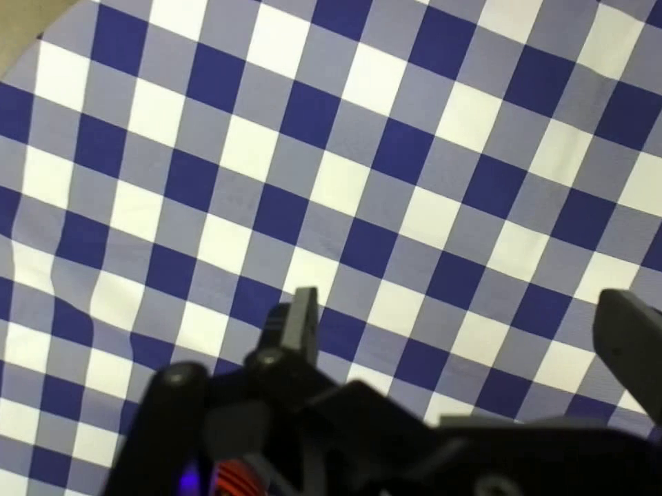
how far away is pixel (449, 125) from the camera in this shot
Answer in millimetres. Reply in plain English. The camera sees pixel (449, 125) at a depth of 391 millimetres.
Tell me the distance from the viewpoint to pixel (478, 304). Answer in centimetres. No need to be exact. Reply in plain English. The z-distance from the camera to pixel (478, 304) is 43 centimetres.
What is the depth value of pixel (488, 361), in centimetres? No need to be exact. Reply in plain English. The camera is separated from pixel (488, 361) by 44 centimetres.
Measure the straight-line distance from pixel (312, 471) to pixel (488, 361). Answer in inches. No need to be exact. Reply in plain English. The distance of pixel (312, 471) from pixel (488, 361) is about 15 inches.
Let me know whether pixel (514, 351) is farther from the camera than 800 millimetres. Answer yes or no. No.
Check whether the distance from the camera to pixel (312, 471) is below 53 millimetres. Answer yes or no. No.
